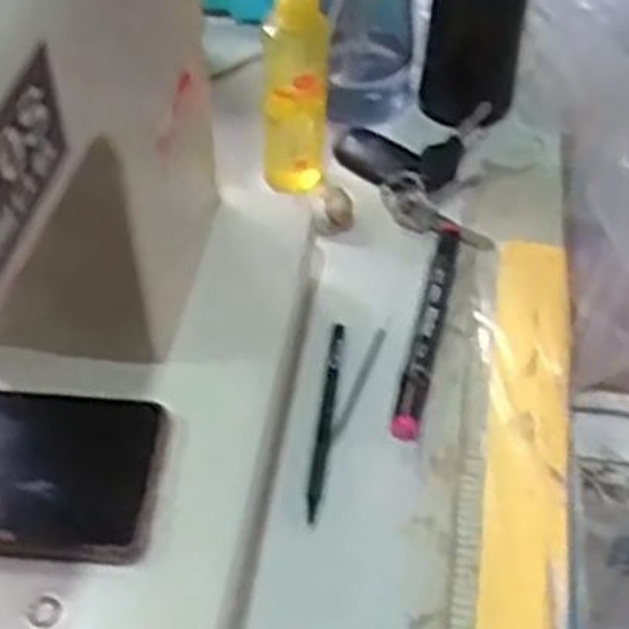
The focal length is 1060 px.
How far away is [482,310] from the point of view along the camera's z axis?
1.990 feet

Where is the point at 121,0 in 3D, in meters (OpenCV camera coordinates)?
(-0.074, -0.120, 0.400)

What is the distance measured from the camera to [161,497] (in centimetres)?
45.4

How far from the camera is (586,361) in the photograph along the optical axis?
628 mm

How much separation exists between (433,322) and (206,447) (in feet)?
0.534

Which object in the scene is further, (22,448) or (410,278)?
(410,278)

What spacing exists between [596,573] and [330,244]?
25.8 cm

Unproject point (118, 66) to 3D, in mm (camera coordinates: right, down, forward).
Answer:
(-75, -95, 398)

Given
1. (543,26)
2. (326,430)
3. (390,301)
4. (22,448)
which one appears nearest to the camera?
(22,448)

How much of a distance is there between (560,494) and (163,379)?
0.201 metres

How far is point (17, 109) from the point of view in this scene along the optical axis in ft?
1.009

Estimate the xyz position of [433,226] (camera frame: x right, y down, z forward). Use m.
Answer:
(0.073, -0.054, 0.656)

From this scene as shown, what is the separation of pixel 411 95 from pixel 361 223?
0.447 feet

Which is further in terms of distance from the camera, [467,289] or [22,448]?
[467,289]

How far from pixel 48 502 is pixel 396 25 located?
42.3 cm

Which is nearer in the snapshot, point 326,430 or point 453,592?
point 453,592

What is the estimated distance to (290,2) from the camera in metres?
0.589

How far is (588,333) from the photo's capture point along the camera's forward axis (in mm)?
622

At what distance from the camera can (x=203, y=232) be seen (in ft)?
1.809

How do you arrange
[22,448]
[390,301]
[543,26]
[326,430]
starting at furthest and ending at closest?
[543,26] > [390,301] > [326,430] > [22,448]

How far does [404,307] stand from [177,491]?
19.9 cm

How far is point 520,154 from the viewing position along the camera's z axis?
0.708 m

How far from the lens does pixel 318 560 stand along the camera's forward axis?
0.495 m
